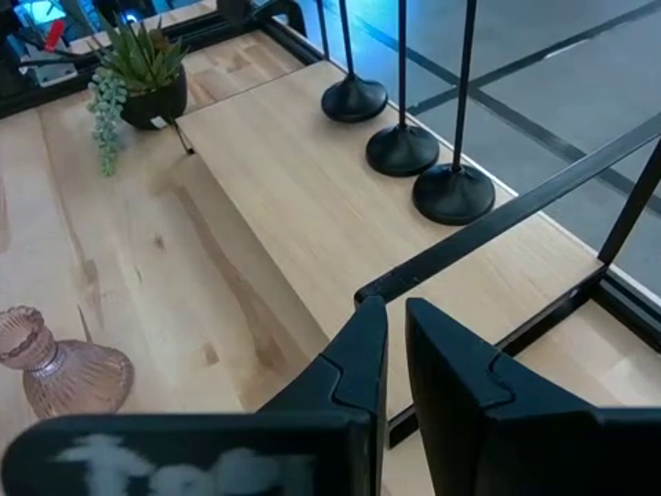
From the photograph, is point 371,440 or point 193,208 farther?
point 193,208

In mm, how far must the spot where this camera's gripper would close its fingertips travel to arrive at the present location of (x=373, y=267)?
232

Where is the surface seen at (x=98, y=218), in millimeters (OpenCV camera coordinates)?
(-241, -31, 486)

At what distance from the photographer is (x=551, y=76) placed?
2.029 m

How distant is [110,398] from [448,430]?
0.338 metres

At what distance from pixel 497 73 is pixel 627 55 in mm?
642

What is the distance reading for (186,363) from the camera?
0.359 m

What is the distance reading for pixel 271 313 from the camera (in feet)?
1.240

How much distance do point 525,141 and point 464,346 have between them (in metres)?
1.894

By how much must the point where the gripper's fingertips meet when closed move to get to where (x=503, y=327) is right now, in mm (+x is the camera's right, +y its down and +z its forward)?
(97, 34, 185)

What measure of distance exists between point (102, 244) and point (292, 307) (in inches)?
8.51

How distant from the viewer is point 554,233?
33.7cm

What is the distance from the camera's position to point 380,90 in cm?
45.9

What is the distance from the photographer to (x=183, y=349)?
0.367 meters

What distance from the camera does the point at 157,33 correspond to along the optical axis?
0.523 meters

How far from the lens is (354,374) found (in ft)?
0.224

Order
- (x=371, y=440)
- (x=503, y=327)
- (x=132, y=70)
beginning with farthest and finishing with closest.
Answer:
1. (x=132, y=70)
2. (x=503, y=327)
3. (x=371, y=440)

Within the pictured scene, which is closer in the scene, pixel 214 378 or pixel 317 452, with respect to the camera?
pixel 317 452

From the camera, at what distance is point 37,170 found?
0.559 m

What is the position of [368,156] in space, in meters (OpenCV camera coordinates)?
(0.035, -0.084, 0.416)

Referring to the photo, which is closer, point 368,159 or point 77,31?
point 368,159

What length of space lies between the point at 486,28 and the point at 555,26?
36.3 cm

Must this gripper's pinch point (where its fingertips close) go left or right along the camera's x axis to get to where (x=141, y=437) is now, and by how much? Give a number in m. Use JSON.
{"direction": "left", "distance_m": 0.032}

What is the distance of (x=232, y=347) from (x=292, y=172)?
16.6 cm

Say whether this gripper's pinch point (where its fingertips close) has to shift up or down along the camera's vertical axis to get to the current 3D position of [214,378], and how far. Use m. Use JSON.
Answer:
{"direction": "down", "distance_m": 0.080}

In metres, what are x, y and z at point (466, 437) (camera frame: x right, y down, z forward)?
(0.020, 0.028, 0.065)

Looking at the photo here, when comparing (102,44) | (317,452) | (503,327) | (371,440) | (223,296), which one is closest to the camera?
(317,452)
